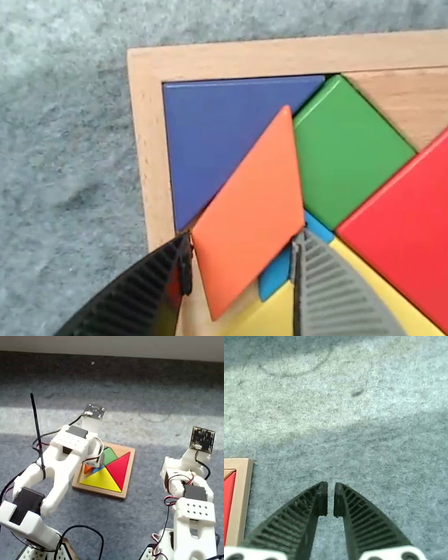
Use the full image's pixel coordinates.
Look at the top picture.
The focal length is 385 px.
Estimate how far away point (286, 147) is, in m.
0.112
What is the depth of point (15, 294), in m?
0.142
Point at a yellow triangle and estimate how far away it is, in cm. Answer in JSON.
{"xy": [282, 333], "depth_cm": 13.6}
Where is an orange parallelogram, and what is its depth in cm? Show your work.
Pixel: (248, 214)
Opposite edges: (220, 190), (288, 241)
Apparent size = sqrt((288 - 220)^2 + (241 - 190)^2) = 85 px
Real size ≈ 2.6 cm
Distance from the camera = focal length * real size / apparent size = 385 * 2.6 / 85 = 11.8 cm
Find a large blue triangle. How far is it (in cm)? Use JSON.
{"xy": [214, 127], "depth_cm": 11.5}
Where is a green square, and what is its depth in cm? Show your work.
Pixel: (346, 149)
Opposite edges: (297, 114), (373, 192)
Apparent size = sqrt((373 - 297)^2 + (192 - 114)^2) = 109 px
Real size ≈ 3.4 cm
Distance from the camera = focal length * real size / apparent size = 385 * 3.4 / 109 = 12.0 cm
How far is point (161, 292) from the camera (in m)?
0.101
